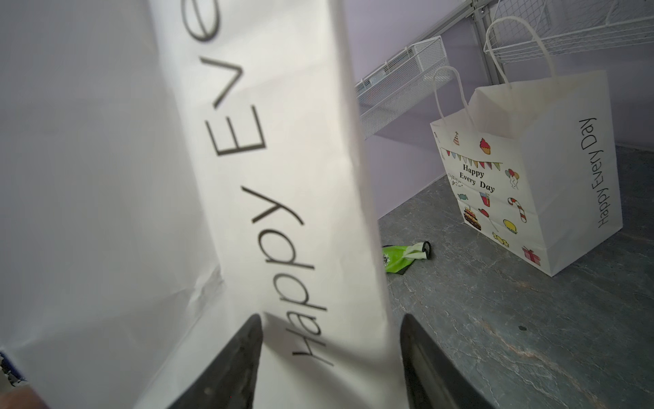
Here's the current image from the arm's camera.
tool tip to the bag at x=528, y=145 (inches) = 14.1
